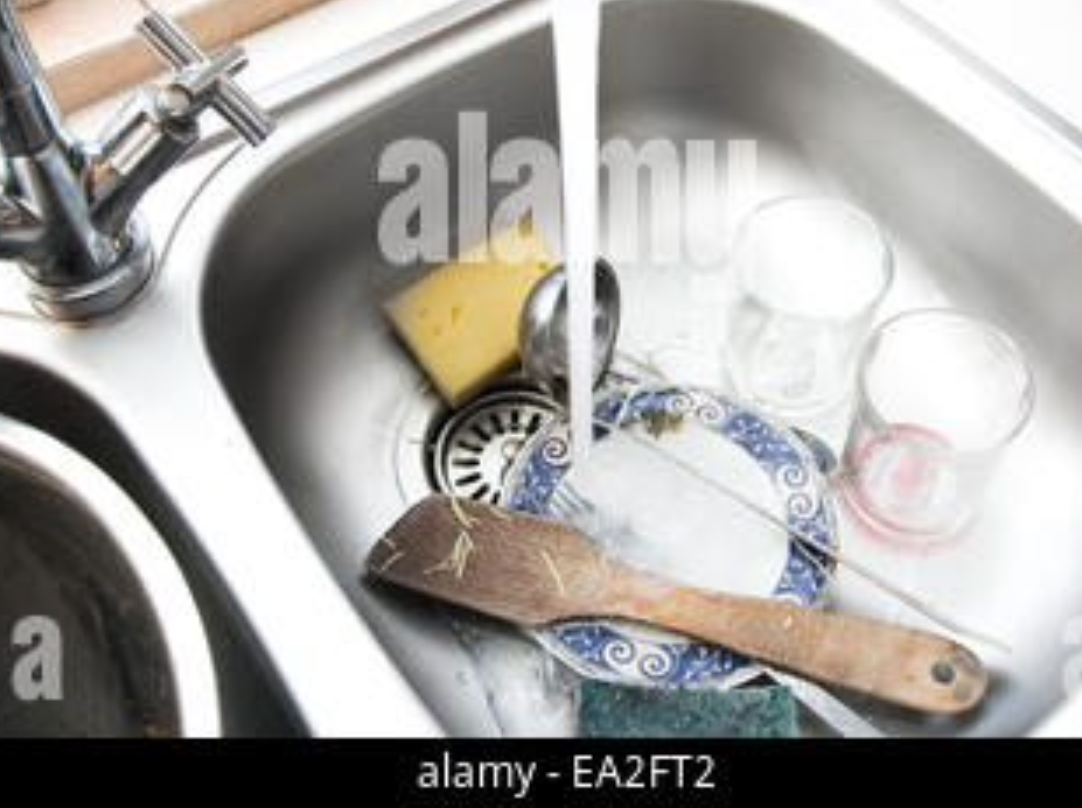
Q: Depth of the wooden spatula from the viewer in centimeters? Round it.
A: 71
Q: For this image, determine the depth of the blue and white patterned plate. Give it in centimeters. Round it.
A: 76
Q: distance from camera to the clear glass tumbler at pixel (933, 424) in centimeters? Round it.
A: 78
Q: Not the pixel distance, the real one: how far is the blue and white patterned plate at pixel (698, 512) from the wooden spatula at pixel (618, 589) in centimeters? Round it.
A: 7
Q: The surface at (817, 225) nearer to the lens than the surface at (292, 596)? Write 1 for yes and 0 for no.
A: 0
